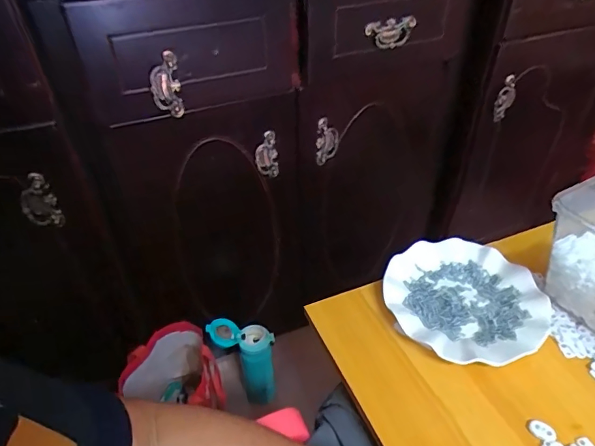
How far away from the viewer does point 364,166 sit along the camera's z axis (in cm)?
84.4

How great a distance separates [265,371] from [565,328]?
1.704 feet

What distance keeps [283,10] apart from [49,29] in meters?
0.30

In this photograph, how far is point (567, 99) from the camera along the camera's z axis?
103.2cm

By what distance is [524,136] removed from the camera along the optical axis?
38.22 inches

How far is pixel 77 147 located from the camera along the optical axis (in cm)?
58.9

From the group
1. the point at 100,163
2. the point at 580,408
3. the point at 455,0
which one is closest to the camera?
the point at 580,408

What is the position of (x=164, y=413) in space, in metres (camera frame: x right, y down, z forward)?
(-0.107, 0.154, 0.361)

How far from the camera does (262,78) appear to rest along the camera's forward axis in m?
0.67

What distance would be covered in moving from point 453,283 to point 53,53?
1.825ft

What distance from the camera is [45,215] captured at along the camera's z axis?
596 mm

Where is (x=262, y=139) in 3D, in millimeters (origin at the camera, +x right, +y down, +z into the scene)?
(-56, -135, 722)

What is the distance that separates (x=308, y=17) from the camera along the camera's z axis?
649 mm

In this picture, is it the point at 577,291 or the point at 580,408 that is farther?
the point at 577,291

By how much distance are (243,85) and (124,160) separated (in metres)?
0.20

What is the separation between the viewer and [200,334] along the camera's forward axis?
0.84 m

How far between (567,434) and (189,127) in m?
0.58

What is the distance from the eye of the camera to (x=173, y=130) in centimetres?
64.3

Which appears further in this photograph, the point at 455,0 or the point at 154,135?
the point at 455,0

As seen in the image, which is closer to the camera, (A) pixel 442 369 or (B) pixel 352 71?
(A) pixel 442 369

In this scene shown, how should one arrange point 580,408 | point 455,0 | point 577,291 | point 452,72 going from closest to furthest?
point 580,408 → point 577,291 → point 455,0 → point 452,72

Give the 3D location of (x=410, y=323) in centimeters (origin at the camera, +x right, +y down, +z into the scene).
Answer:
(12.7, 11.4, 50.7)

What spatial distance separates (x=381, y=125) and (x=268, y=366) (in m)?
0.49
